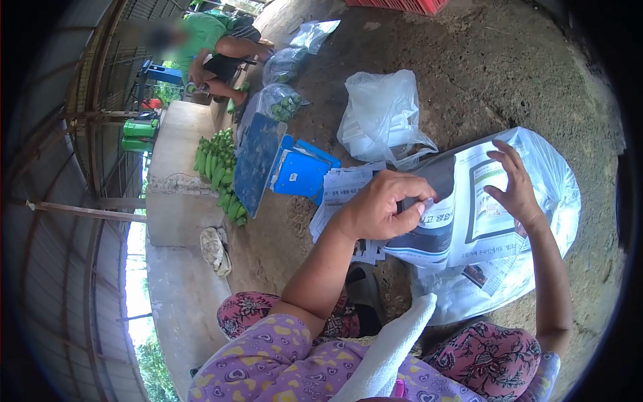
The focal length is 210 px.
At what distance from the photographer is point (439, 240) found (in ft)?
0.893

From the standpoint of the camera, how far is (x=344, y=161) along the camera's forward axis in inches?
28.42

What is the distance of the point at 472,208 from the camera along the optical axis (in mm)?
340

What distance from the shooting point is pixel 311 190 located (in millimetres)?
751

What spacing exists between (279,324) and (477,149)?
47.3 centimetres

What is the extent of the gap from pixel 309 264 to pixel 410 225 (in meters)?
0.162

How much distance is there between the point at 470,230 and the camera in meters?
0.358

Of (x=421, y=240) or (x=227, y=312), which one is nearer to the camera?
(x=421, y=240)

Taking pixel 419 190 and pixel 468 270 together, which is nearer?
pixel 419 190

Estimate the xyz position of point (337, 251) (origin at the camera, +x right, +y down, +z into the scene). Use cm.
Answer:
(2.5, 6.5, 26.5)

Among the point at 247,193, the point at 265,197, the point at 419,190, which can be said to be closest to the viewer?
the point at 419,190

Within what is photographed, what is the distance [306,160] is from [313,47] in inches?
29.93

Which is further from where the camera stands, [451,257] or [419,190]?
[451,257]

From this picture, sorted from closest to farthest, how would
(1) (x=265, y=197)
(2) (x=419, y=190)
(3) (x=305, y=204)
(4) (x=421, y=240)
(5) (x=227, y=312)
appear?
(2) (x=419, y=190) < (4) (x=421, y=240) < (5) (x=227, y=312) < (3) (x=305, y=204) < (1) (x=265, y=197)

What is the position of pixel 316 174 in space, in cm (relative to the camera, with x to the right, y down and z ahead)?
(-0.7, -9.7, 72.3)

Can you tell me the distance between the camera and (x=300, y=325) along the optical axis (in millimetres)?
264

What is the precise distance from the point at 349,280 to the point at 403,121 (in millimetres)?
525

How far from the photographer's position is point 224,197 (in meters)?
1.326

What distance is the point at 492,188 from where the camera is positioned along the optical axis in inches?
10.50

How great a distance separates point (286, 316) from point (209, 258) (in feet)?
5.382

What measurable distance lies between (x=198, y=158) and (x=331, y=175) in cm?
101.4

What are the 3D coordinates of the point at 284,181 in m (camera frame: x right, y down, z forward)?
(-0.110, -0.067, 0.648)

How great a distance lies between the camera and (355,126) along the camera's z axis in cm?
63.2
